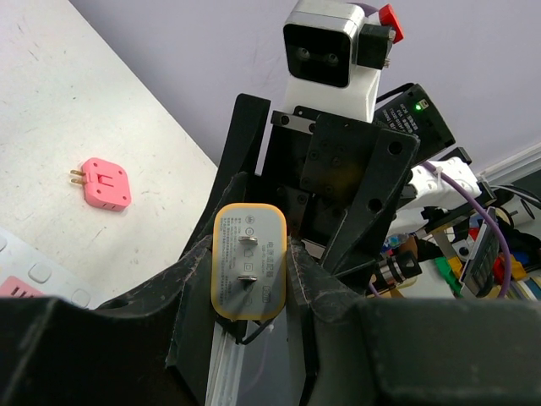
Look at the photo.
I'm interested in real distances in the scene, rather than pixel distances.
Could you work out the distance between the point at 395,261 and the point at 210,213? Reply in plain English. 75.0 centimeters or so.
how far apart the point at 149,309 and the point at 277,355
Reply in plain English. I get 54.9 centimeters.
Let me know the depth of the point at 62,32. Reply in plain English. Close to 51.4 centimeters.
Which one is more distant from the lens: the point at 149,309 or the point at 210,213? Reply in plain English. It's the point at 210,213.
